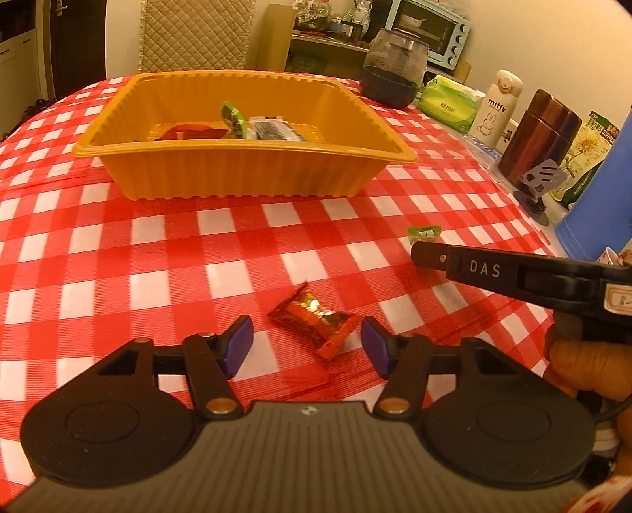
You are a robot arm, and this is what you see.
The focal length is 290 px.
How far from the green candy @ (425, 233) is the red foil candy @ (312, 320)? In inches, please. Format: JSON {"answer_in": 5.1}
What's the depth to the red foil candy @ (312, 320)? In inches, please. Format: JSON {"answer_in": 6.7}
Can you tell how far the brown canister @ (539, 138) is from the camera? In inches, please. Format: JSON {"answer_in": 15.0}
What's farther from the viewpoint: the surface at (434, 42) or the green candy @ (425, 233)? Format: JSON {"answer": "surface at (434, 42)"}
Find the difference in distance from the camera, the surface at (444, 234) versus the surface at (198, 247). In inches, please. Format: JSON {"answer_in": 3.1}
